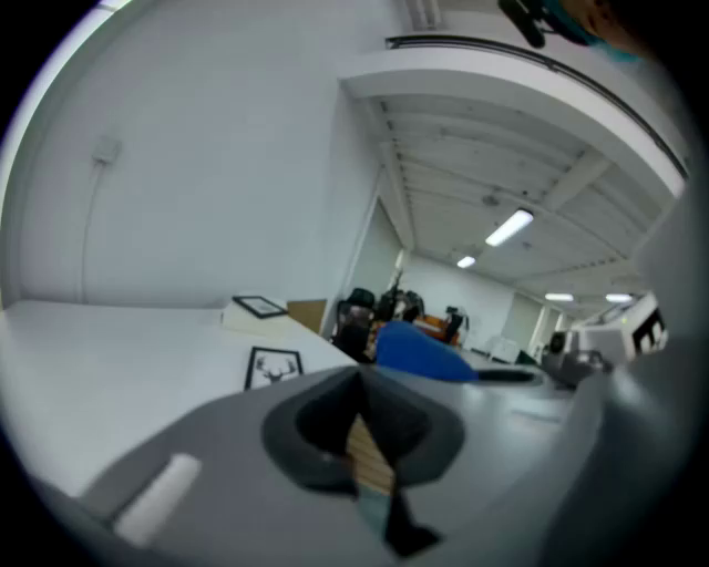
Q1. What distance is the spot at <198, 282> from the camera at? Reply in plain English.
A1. In camera coordinates, the spot at <198, 282> has a depth of 0.570m.

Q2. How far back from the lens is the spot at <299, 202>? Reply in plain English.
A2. Along the camera's viewing axis, the spot at <299, 202> is 0.945m out.

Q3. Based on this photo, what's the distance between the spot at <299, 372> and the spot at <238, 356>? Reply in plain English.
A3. Measured point to point, the spot at <299, 372> and the spot at <238, 356> are 0.181m apart.

